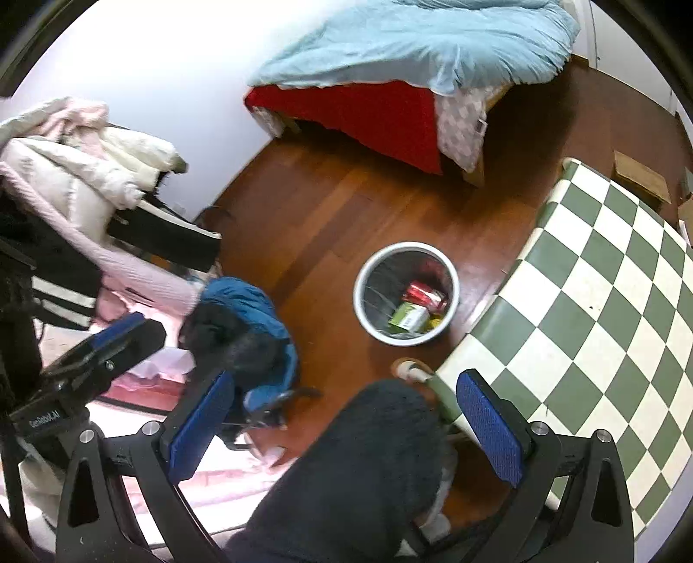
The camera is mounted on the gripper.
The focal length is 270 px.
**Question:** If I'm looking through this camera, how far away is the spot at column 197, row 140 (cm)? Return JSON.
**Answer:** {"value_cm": 131.1}

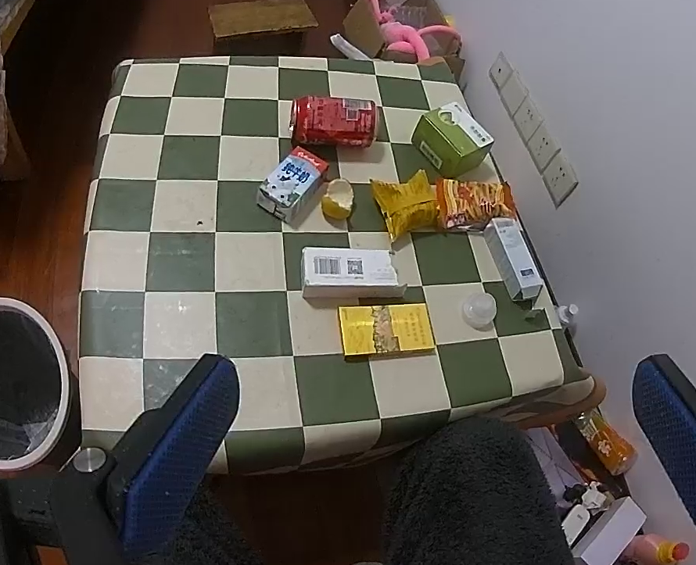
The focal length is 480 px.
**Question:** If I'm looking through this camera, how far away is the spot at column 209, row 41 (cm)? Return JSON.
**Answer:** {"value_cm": 128.6}

